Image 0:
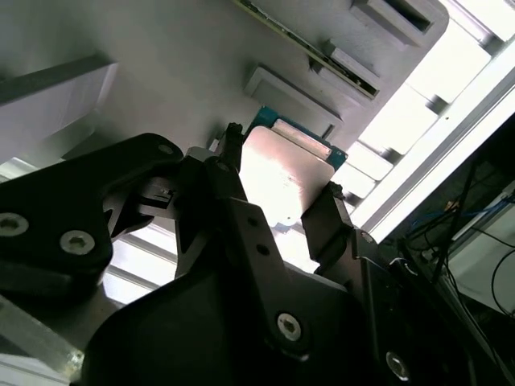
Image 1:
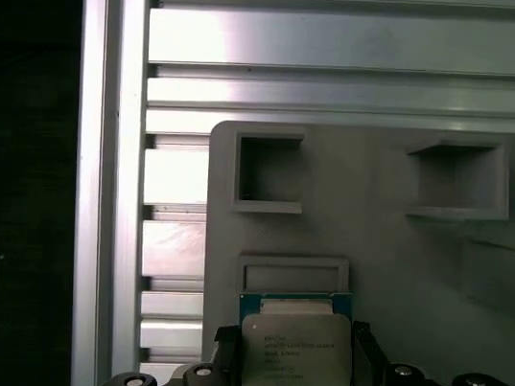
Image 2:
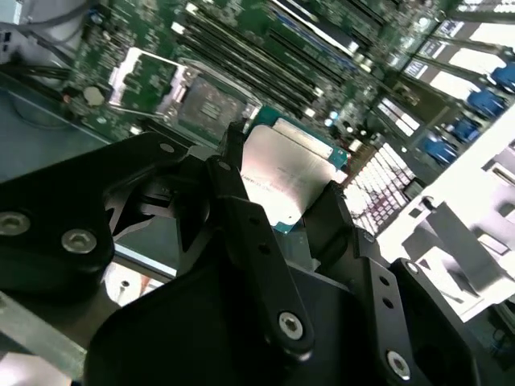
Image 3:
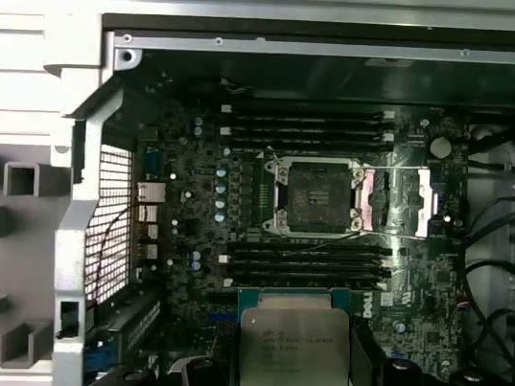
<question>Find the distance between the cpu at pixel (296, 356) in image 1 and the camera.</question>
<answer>It's roughly 14.4 centimeters from the lens.</answer>
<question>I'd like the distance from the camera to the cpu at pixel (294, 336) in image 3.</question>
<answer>It's about 14.9 centimeters away.</answer>
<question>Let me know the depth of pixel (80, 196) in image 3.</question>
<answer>Approximately 22.2 centimeters.</answer>
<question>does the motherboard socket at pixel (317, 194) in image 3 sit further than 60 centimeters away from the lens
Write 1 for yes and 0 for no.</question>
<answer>0</answer>
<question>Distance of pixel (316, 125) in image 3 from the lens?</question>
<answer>35.3 centimeters from the camera.</answer>
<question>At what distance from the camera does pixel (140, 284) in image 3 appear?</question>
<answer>Pixel (140, 284) in image 3 sits about 33.8 centimeters away.</answer>
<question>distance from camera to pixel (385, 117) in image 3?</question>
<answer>The depth is 34.1 centimeters.</answer>
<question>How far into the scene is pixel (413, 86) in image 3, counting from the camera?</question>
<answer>Around 29.8 centimeters.</answer>
